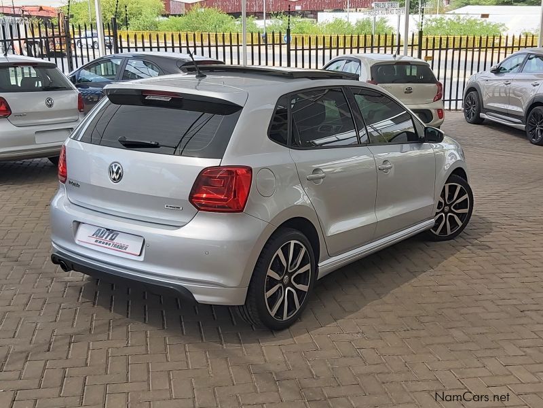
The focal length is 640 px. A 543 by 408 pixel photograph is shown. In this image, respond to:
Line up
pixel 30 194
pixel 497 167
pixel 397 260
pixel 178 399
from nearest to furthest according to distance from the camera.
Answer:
pixel 178 399
pixel 397 260
pixel 30 194
pixel 497 167

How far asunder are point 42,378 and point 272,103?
85.2 inches

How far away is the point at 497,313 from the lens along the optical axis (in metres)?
4.64

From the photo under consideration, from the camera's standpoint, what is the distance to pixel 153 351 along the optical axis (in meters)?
3.96

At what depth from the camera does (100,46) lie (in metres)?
14.3

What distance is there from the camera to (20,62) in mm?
8516

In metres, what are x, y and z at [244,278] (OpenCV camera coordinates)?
(-0.17, 0.45, 3.88)

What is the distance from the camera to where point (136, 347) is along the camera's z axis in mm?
4000

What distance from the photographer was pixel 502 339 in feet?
13.9

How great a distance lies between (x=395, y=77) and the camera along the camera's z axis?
37.4 ft

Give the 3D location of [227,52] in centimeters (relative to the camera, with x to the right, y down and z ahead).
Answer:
(-277, -941, 4012)

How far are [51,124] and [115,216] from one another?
16.4ft

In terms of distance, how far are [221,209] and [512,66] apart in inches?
440

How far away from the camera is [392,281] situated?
524 cm

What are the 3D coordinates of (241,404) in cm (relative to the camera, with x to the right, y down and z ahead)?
(-16, 106, 341)

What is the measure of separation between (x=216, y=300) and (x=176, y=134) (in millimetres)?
1043

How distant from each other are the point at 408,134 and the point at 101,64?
299 inches

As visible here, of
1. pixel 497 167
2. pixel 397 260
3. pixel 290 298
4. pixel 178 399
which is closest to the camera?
pixel 178 399

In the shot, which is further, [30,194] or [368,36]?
[368,36]

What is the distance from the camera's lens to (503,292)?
5043 millimetres

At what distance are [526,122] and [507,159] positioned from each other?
6.42ft

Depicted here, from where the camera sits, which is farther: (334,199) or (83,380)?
(334,199)

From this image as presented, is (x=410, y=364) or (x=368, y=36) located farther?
(x=368, y=36)
